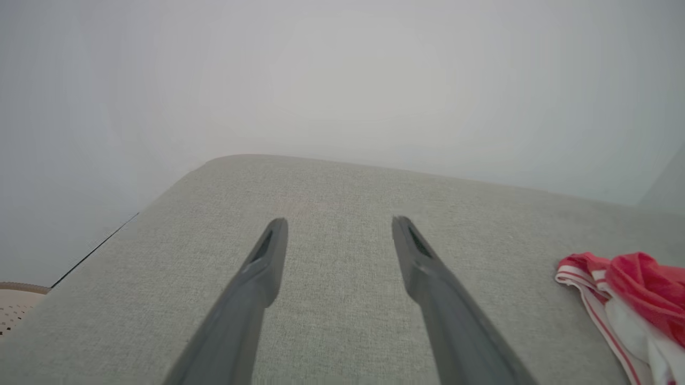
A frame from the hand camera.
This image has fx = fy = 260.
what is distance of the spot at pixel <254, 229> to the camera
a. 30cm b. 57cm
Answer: a
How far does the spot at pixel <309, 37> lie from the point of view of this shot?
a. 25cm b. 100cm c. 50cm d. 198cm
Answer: c
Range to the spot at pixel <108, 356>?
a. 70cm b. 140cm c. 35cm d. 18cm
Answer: d
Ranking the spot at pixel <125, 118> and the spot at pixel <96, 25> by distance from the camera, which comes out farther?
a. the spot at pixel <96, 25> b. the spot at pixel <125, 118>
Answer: b
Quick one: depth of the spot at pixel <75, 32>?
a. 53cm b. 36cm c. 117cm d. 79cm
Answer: a
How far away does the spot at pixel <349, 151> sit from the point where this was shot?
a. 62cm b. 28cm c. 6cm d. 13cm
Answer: a
